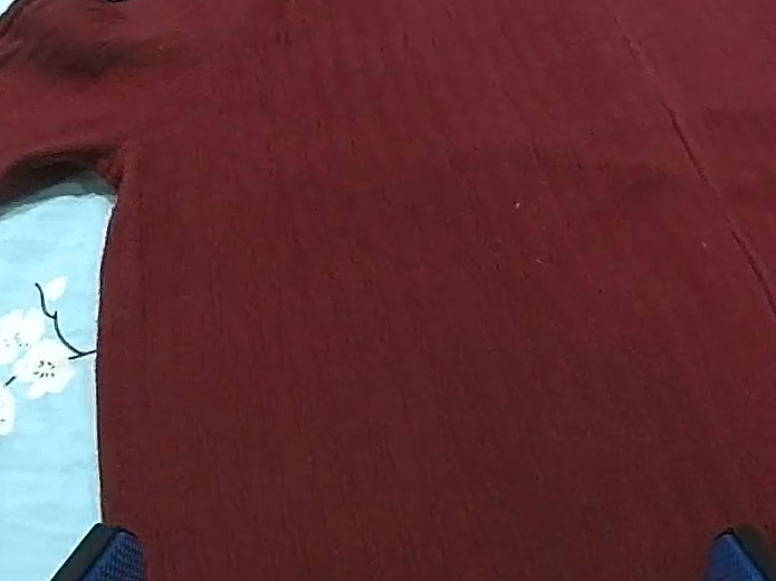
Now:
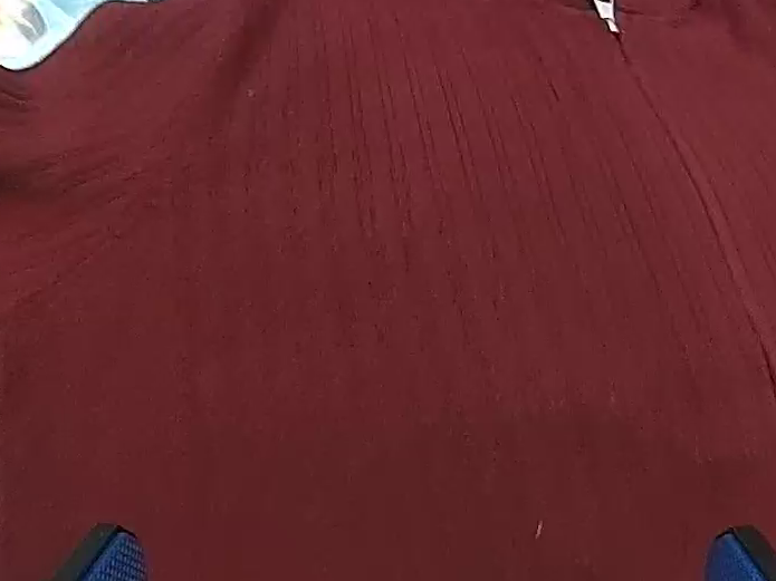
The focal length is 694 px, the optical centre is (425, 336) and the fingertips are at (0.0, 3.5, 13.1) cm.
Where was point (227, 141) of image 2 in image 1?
[290, 24]
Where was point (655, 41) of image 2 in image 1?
out of view
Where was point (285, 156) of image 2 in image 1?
[331, 31]
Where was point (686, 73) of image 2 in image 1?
out of view
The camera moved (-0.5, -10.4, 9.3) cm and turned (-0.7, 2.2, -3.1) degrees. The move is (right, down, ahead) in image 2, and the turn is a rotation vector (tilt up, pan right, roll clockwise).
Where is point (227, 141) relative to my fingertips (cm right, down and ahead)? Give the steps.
Match in image 1: (290, 24)
Lens distortion: too large to triangulate
Depth ≈ 24.2 cm
Right of the camera ≈ -7.3 cm
Down from the camera ≈ -7.2 cm
From the fingertips = (right, down, depth) - fingertips = (-7.3, -7.2, 24.2) - (0.0, 3.5, 13.1) = (-7.3, -10.7, 11.1) cm
Between the fingers? no
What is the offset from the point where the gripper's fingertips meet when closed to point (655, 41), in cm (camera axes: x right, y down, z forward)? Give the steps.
Match in image 1: out of view, so can't triangulate
Depth ≈ 26.7 cm
Right of the camera ≈ 9.9 cm
Down from the camera ≈ -12.7 cm
From the fingertips = (right, down, depth) - fingertips = (9.9, -12.7, 26.7) - (0.0, 3.5, 13.1) = (9.9, -16.2, 13.6) cm
Between the fingers? no
